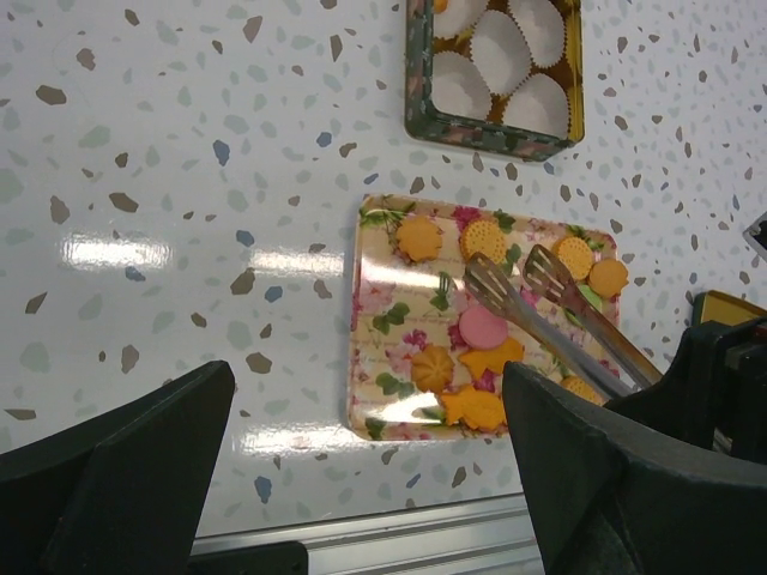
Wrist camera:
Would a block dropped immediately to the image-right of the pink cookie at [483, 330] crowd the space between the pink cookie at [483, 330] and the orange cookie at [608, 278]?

yes

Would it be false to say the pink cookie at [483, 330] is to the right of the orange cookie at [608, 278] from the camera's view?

yes

